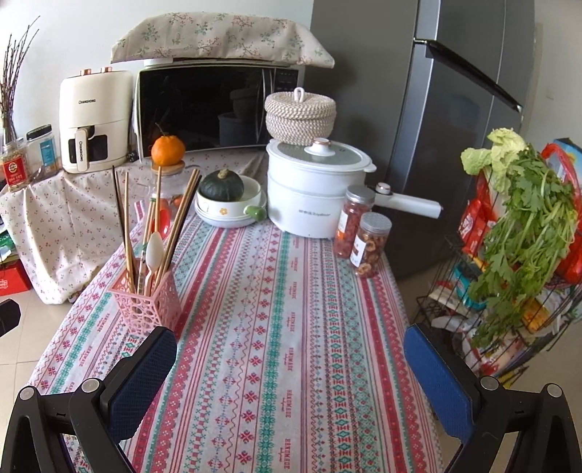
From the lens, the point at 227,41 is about 52.8 cm away.
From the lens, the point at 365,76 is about 69.4 cm away.
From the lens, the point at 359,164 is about 53.9 cm away.
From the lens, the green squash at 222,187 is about 57.7 cm away.
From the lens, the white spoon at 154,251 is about 32.0 cm away.
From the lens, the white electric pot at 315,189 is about 52.8 cm away.
